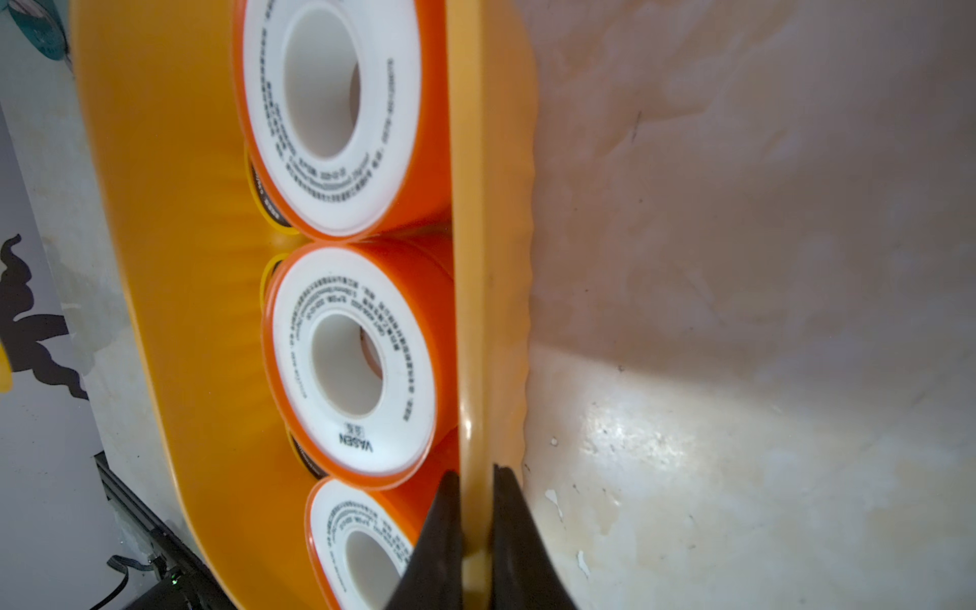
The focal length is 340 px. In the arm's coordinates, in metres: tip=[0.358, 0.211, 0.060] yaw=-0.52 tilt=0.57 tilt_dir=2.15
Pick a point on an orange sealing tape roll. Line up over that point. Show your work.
Orange sealing tape roll: pixel (394, 363)
Where the gripper would land: (538, 412)
Gap right in the image ≈ -0.027 m
Gap up in the image ≈ 0.031 m
Image right, in the arm's axes = (cos(yaw), sin(yaw)) = (cos(-0.52), sin(-0.52)) = (0.868, -0.497)
Image up, in the arm's axes = (-sin(yaw), cos(yaw)) = (0.497, 0.868)
Move = gap right * image right + gap up * image up = -0.027 * (0.868, -0.497) + 0.031 * (0.497, 0.868) = (-0.008, 0.040) m
Goal = tip + move = (0.358, 0.211) + (-0.008, 0.040) = (0.350, 0.251) m
Length of the move = sqrt((-0.008)^2 + 0.040^2) = 0.041 m
Lined up before the move (within 0.02 m)? 0.041 >= 0.02, so no
